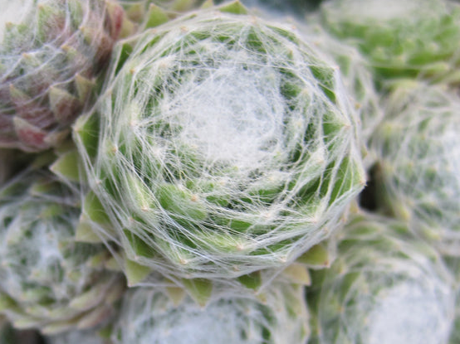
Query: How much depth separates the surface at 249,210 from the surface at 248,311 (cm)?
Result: 2.2 centimeters
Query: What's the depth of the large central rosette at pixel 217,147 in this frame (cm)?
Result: 10.9 centimeters
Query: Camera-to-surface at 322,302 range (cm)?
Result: 14.1 centimeters
